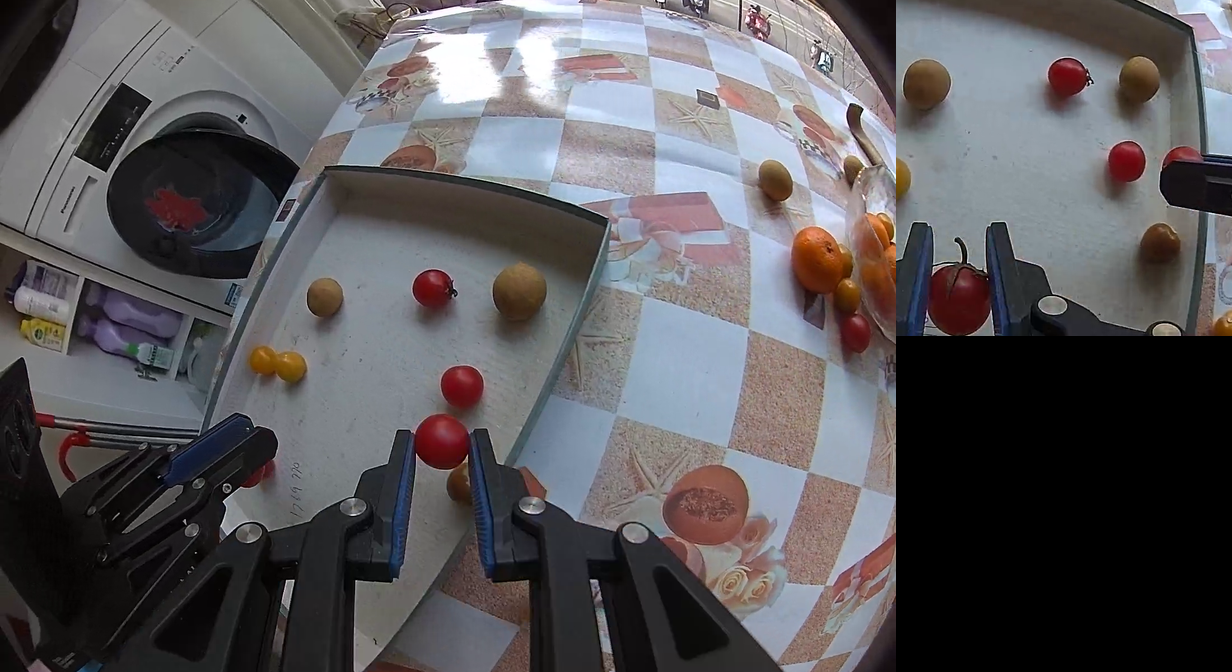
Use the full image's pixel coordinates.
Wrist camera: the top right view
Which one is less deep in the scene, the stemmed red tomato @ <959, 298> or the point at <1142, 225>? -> The stemmed red tomato @ <959, 298>
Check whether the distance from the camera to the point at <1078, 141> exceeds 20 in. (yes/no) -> No
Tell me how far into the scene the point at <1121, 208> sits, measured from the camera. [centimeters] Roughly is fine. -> 21 cm
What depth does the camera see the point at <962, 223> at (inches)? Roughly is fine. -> 7 in
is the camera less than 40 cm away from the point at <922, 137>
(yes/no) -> Yes
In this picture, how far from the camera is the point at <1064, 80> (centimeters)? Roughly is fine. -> 20 cm
